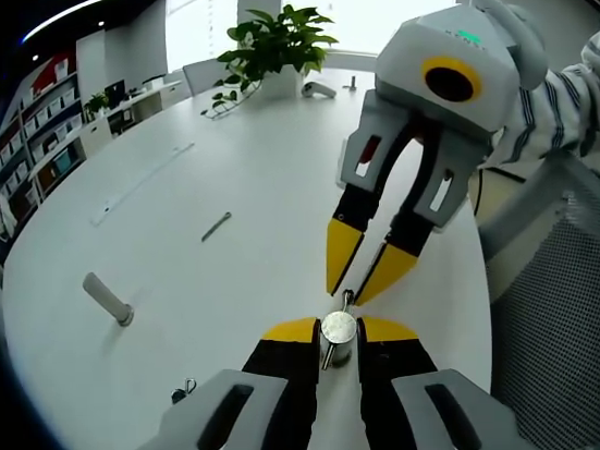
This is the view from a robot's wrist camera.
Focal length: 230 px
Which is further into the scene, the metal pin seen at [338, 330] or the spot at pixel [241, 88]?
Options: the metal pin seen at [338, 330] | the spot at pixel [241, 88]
the spot at pixel [241, 88]
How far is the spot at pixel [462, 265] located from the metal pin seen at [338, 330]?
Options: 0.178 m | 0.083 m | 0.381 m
0.178 m
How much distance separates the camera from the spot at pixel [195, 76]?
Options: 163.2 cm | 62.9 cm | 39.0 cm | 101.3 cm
101.3 cm
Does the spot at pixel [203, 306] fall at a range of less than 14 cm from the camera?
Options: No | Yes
No
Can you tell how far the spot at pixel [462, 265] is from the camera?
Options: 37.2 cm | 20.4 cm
20.4 cm
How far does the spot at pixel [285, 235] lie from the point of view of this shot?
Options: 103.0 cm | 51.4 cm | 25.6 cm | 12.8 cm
25.6 cm
